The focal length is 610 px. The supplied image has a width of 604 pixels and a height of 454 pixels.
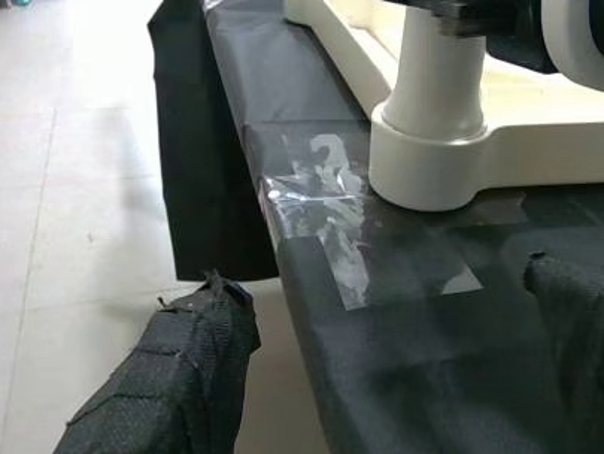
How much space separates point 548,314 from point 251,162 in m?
0.228

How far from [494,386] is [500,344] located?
0.019 meters

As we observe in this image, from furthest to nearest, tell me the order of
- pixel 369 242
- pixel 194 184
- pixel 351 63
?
pixel 194 184 > pixel 351 63 > pixel 369 242

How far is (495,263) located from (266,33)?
0.326 metres

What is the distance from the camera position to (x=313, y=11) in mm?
479

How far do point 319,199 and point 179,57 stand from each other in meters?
0.605

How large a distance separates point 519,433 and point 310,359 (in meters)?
0.068

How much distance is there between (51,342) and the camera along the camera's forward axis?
112.2 cm

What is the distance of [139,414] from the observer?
0.224ft

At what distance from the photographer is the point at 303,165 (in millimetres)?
300

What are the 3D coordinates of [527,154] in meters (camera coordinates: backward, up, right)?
(-0.266, 0.033, 0.102)

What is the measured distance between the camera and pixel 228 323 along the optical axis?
0.092 meters

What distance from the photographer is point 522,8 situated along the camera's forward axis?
0.163 m

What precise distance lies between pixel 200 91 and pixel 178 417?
79.0 centimetres

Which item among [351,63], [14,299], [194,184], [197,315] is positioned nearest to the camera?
[197,315]

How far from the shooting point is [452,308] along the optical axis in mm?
205

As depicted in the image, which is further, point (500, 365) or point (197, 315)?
point (500, 365)

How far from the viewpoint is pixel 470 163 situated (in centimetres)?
25.5

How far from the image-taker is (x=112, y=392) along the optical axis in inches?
2.84

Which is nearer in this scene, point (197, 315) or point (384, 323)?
point (197, 315)

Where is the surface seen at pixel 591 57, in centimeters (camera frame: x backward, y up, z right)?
(-15.7, 4.6, 7.8)

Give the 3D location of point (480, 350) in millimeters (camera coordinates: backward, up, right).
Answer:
(-187, -39, 56)
